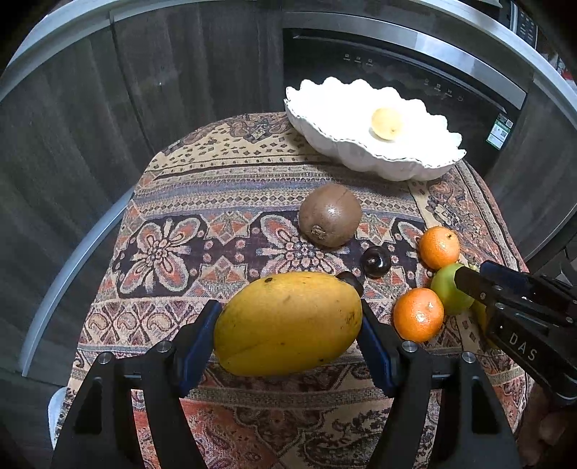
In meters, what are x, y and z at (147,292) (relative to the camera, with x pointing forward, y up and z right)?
(0.182, -0.046, -0.134)

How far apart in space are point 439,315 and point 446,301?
0.082 ft

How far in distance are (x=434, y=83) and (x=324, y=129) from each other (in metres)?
0.306

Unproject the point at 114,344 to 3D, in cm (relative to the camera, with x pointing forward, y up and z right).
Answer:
(15.1, -9.6, -16.5)

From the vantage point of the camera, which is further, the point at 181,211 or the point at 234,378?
the point at 181,211

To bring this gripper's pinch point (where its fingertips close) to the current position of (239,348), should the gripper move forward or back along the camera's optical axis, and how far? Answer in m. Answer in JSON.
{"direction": "back", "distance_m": 0.041}

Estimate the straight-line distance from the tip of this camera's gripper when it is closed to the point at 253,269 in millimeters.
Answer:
77

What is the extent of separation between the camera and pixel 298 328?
0.086 meters

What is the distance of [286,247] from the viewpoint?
213 mm

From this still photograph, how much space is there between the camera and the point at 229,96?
1.409 ft

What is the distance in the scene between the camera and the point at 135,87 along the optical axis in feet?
0.763

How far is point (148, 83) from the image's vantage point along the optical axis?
249 millimetres

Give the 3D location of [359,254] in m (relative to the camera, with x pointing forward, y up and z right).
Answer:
(0.210, -0.009, 0.073)

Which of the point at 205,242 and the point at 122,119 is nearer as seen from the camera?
the point at 205,242

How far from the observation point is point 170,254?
205mm

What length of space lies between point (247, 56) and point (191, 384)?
24.13 inches

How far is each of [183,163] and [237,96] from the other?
29.8cm

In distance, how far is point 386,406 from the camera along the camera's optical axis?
129 mm

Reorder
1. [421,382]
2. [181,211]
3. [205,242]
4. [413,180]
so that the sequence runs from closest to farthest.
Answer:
1. [421,382]
2. [205,242]
3. [181,211]
4. [413,180]

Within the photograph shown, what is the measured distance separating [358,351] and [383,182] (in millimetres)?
215

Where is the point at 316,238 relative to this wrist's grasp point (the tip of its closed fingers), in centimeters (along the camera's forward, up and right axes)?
(6.6, 4.1, 2.8)

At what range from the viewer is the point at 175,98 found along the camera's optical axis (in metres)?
0.319

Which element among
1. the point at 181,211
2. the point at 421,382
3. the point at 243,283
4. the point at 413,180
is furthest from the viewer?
the point at 413,180

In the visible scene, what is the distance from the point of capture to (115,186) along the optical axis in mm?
306

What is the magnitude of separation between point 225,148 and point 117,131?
0.658 ft

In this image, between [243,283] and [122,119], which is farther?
[122,119]

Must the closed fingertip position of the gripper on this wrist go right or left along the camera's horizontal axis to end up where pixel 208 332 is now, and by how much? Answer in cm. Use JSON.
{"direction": "left", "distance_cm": 3.4}
